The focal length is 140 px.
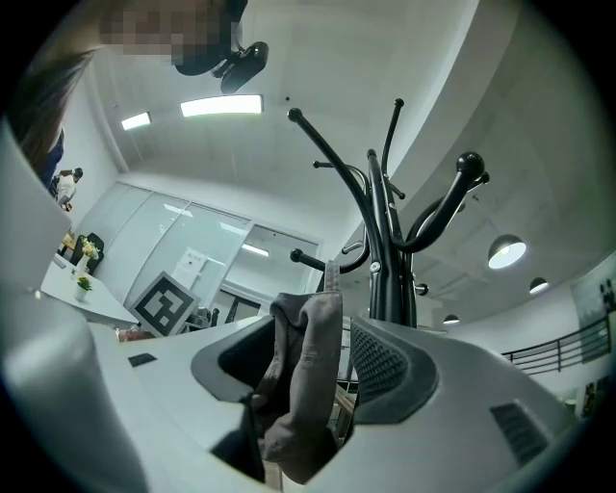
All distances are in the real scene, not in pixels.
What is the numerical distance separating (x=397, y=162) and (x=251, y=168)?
230.4cm

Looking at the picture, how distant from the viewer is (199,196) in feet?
6.22

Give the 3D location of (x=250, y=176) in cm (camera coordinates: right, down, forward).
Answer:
(-99.5, -118.4, 227.5)

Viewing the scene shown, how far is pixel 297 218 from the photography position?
196.0cm

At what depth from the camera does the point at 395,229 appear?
6.49 inches

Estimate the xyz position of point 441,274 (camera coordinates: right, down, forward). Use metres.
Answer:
(3.491, 0.776, 3.009)

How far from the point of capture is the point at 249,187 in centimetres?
212.9

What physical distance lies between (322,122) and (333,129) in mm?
168

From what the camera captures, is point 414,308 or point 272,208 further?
point 272,208

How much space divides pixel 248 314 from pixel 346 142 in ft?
16.28

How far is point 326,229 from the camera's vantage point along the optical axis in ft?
6.35

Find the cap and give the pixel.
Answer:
(303, 376)

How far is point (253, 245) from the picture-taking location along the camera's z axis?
3488 millimetres

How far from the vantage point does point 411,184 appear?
2.476ft

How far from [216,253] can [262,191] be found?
3.846 ft

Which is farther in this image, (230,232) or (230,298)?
(230,298)

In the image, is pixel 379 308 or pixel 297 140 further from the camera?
pixel 297 140

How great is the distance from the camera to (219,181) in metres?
2.12
